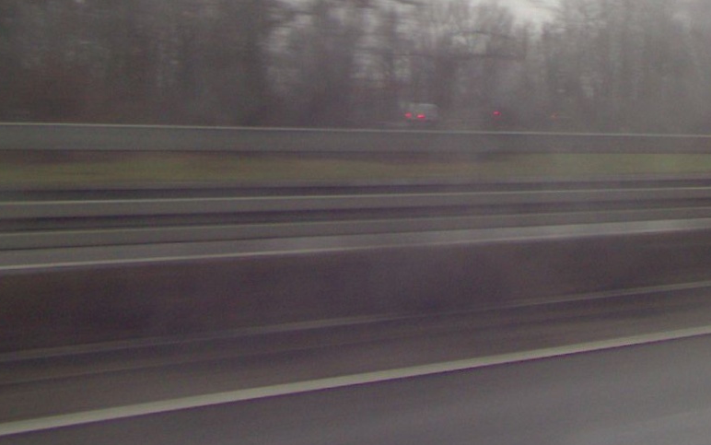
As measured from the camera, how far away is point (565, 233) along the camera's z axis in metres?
9.35

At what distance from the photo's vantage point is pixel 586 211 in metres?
8.47

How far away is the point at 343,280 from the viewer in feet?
23.4

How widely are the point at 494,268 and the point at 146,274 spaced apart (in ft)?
8.94

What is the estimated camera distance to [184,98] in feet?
22.3

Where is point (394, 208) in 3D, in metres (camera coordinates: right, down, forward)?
(0.33, -0.11, 7.52)

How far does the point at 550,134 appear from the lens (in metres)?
8.40

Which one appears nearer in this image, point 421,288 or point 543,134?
point 421,288

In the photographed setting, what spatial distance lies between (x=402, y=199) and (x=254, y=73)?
86.6 ft

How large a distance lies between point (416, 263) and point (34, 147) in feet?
9.22

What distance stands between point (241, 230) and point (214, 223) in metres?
0.23

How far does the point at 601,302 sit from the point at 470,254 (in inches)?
49.5

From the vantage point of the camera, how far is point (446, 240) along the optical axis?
7084mm

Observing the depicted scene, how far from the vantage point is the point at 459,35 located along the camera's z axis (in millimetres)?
35397

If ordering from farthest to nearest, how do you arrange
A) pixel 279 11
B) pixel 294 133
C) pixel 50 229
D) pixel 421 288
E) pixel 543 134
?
1. pixel 279 11
2. pixel 543 134
3. pixel 294 133
4. pixel 421 288
5. pixel 50 229

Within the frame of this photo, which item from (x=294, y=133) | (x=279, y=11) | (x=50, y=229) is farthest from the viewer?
(x=279, y=11)

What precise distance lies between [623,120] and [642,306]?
6.85 feet

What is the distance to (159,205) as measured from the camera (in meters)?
6.71

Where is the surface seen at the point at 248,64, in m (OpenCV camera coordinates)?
(-3.89, -5.57, 33.23)

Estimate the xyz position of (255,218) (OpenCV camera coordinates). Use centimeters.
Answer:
(-75, -4, 707)

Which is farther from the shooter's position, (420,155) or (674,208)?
(674,208)

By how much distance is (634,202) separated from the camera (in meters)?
8.77
